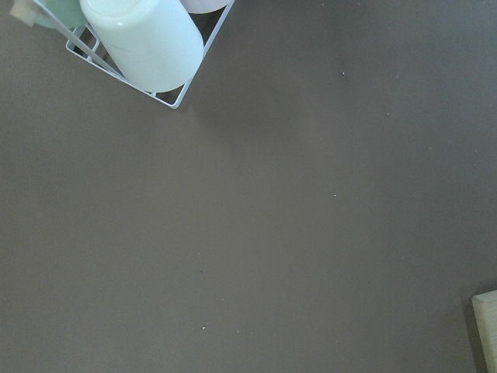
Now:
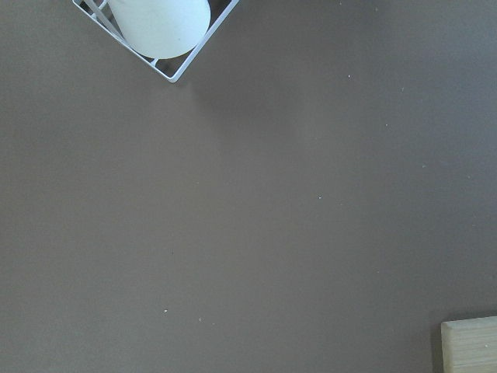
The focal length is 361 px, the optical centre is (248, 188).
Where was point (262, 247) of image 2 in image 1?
[286, 252]
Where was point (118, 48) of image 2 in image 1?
[117, 84]
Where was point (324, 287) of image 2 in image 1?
[353, 281]
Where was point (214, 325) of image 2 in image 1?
[253, 335]
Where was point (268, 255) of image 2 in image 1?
[293, 259]
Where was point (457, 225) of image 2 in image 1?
[472, 200]
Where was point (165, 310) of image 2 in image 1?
[203, 327]
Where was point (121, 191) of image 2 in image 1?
[142, 221]
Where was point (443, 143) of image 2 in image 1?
[445, 123]
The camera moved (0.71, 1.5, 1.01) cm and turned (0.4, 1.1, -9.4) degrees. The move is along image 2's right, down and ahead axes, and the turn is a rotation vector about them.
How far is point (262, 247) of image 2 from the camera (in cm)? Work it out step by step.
In image 1: (286, 252)
Lens distortion: small
With the camera's turn undone = (286, 252) rotated by (-0.4, -1.1, 9.4) degrees = (268, 259)
Disparity in y = 259 − 247 = 12 px
Pixels from centre = 259 − 188 = 71 px
Depth = (focal length × move down − pixels from centre × move ahead) / disparity = (361 × 1.5 − 71 × 1.01) / 12 = (541.5 − 71.71) / 12 = 469.79 / 12 = 39.1 cm
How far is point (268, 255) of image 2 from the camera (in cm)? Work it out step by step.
In image 1: (293, 259)
Lens distortion: small
With the camera's turn undone = (293, 259) rotated by (-0.4, -1.1, 9.4) degrees = (274, 267)
Disparity in y = 267 − 255 = 12 px
Pixels from centre = 267 − 188 = 79 px
Depth = (focal length × move down − pixels from centre × move ahead) / disparity = (361 × 1.5 − 79 × 1.01) / 12 = (541.5 − 79.79) / 12 = 461.71 / 12 = 38.5 cm
